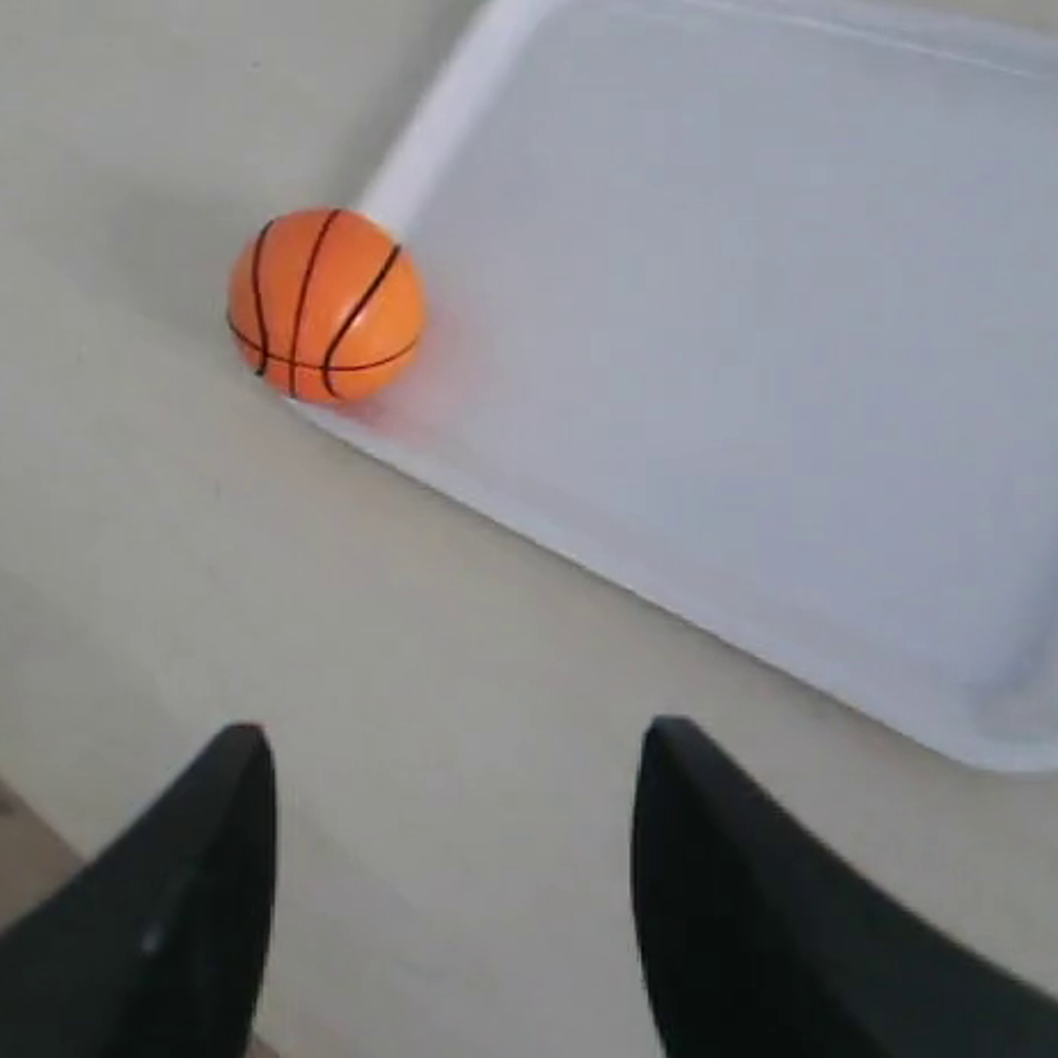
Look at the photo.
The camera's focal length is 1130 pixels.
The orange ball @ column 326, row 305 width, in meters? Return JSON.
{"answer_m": 0.057}
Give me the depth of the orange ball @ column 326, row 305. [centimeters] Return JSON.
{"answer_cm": 31.8}
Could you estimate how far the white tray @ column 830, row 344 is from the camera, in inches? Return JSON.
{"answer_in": 12.8}
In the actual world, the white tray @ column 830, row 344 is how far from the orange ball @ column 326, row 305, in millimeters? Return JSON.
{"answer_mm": 145}
